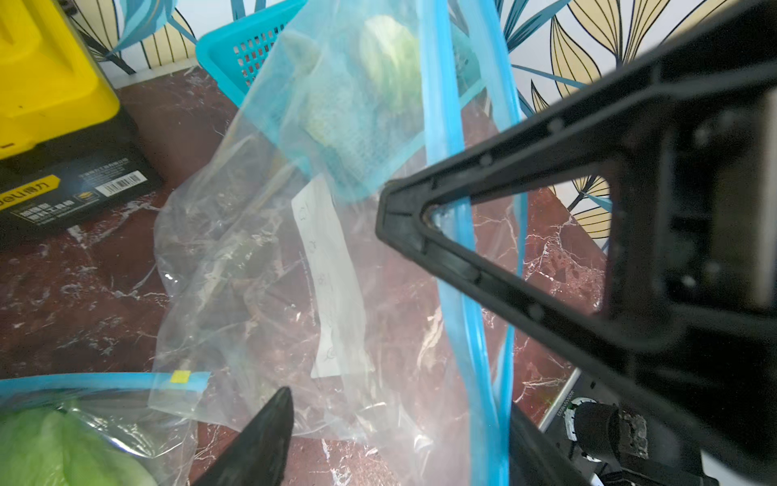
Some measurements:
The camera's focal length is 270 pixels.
Sideways move to line up with the blue zip strip at <95, 382>, please. No need to be exact. Reply in plain English. -> It comes to 252 mm to the left.
Estimate depth: the blue zip strip at <95, 382>. No need to be exact. Reply in plain English. -> Approximately 234 mm.
